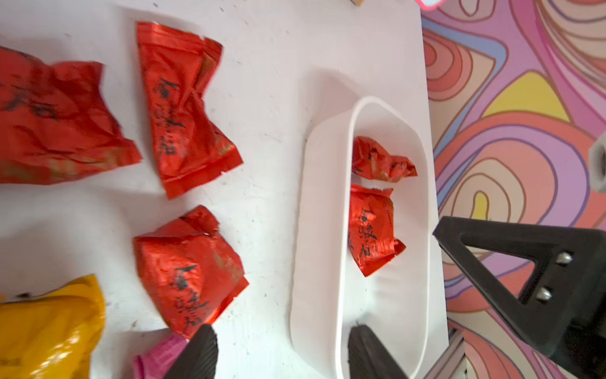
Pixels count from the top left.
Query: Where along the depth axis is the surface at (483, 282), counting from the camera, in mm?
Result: 191mm
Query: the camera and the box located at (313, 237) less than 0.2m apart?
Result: no
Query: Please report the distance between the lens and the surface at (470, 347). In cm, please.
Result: 59.6cm
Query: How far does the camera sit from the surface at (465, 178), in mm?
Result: 578mm
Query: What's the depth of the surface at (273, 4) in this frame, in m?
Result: 0.268m
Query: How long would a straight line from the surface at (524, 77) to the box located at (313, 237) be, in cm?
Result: 48.8cm
